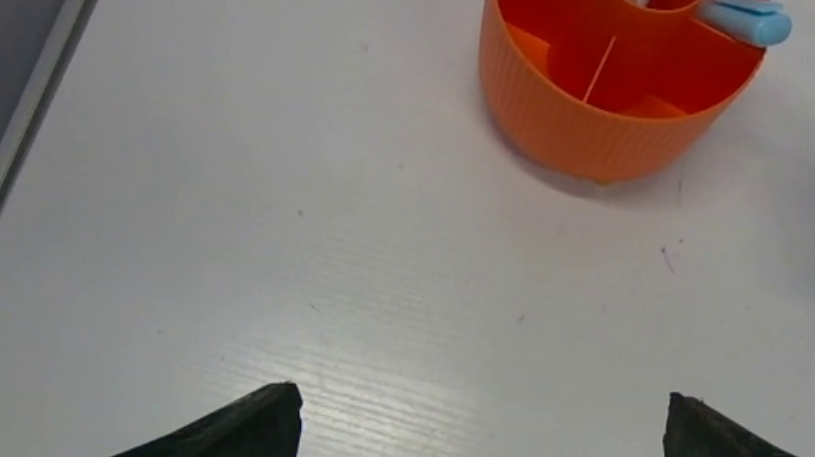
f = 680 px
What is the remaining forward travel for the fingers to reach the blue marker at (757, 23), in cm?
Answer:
About 24.1 cm
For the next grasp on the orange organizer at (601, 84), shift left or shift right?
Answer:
Right
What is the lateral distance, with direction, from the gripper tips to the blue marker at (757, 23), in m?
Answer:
Right: 0.127 m
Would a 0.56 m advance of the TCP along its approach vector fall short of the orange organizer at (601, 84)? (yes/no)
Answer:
No
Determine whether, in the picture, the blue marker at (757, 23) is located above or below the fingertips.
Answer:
Above
